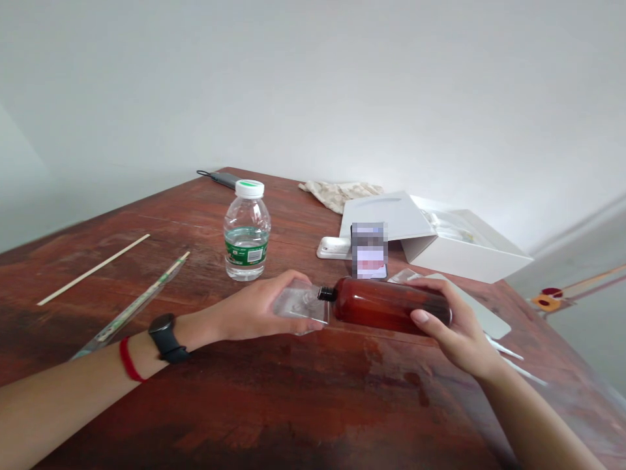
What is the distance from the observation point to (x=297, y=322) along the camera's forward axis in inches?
9.25

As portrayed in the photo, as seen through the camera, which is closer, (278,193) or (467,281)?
(467,281)

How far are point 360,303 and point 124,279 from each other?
0.345 meters

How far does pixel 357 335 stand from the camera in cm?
30.8

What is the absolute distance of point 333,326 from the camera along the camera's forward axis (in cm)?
31.3

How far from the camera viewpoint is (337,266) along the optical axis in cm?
43.7

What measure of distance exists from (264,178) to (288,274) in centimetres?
71.0

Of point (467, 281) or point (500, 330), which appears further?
point (467, 281)

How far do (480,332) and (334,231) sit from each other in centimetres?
40.2

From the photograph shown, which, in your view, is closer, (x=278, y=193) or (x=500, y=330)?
(x=500, y=330)

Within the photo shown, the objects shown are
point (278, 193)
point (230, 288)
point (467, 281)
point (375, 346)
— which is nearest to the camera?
point (375, 346)

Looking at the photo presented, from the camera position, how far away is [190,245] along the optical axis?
1.335 feet

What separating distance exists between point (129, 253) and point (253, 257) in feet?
0.761

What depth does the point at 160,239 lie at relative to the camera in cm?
40.4

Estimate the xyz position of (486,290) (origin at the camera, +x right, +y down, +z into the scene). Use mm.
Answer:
(402, 171, 465)

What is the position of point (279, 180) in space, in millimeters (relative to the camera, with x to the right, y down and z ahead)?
(-143, -308, 863)

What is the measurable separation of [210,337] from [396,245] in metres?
0.504

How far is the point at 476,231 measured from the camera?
0.584 metres

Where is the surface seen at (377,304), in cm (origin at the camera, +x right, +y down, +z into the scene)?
(7.2, 10.2, 22.4)

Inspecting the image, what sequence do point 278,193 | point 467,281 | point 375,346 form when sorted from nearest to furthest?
point 375,346 < point 467,281 < point 278,193

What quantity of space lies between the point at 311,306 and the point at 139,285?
259 millimetres

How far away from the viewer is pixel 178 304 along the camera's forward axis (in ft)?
0.979

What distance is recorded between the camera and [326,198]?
727 millimetres
